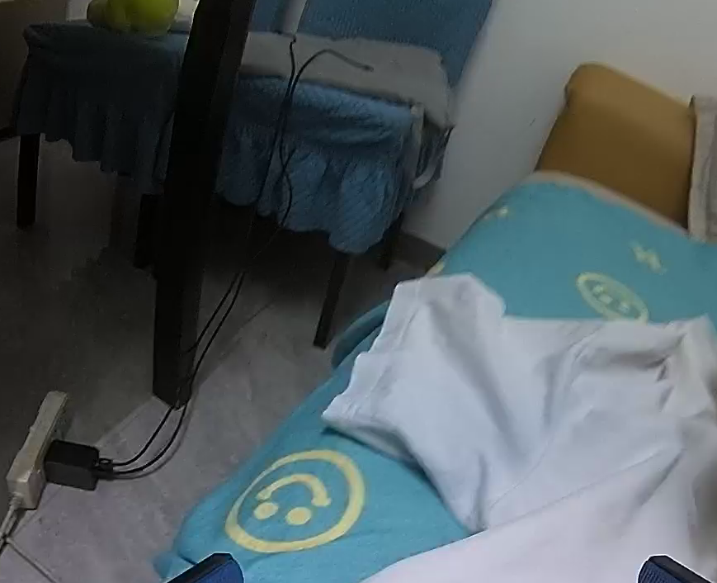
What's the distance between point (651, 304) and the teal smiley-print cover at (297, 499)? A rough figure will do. 44 centimetres
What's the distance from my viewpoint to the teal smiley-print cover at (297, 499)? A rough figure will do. 30 centimetres
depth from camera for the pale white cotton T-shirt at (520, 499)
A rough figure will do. 28 centimetres
